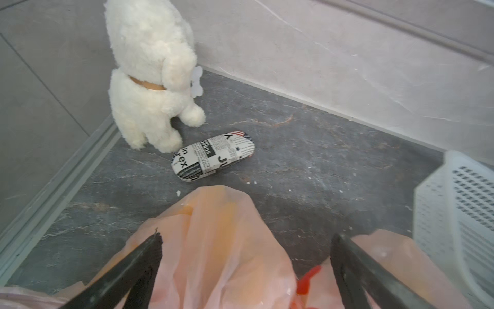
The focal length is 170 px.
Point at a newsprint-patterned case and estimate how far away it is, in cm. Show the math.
Location: (213, 157)
Endpoints: (173, 170), (251, 139)
Span in pixels = √((251 − 173)² + (170 − 139)²) = 84 px
Actual span ≈ 15.6 cm
Distance = focal length × actual span / span in pixels = 170 × 15.6 / 84 = 31.6 cm
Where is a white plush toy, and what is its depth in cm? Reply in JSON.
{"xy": [152, 79], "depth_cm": 23.7}
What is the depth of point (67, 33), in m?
0.276
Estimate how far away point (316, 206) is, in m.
0.346
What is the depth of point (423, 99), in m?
0.453
